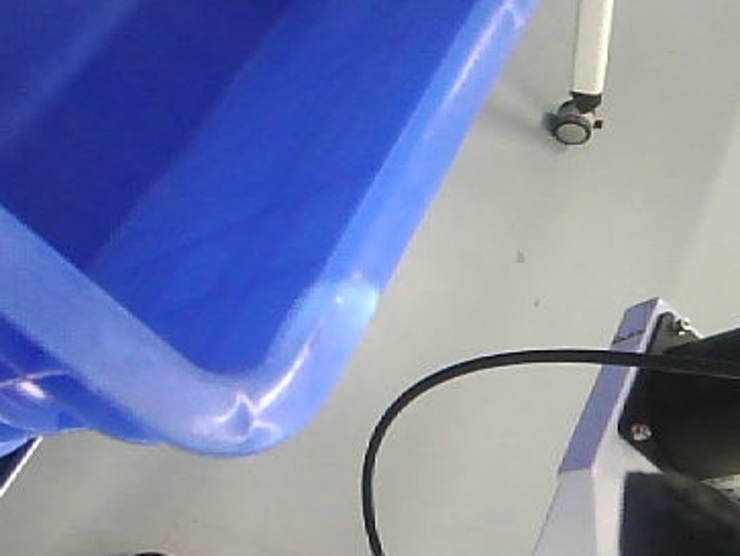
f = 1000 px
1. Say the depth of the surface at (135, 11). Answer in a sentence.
In this image, the depth of the surface at (135, 11) is roughly 379 millimeters.
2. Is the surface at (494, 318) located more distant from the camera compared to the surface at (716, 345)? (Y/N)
Y
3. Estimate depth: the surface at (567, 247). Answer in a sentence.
In this image, the depth of the surface at (567, 247) is roughly 1680 millimeters.
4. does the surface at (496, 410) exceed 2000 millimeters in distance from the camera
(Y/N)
N
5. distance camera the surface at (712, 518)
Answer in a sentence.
The distance from the camera to the surface at (712, 518) comes out to 99 millimeters.
